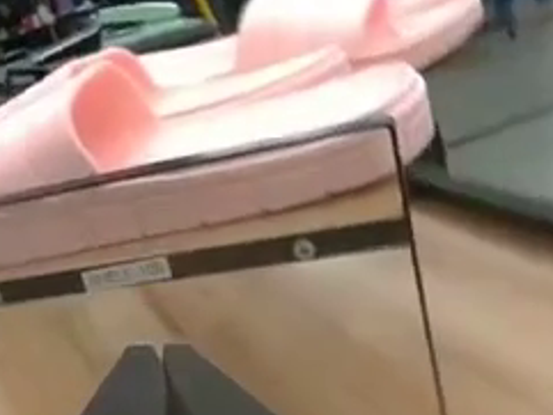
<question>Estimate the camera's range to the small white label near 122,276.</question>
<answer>29.0 centimetres.</answer>
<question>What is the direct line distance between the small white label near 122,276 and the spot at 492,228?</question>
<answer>37.4 centimetres.</answer>
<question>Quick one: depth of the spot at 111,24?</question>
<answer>111.8 centimetres.</answer>
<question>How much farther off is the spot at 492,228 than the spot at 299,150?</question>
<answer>32.5 centimetres.</answer>
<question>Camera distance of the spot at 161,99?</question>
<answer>43.2 centimetres.</answer>
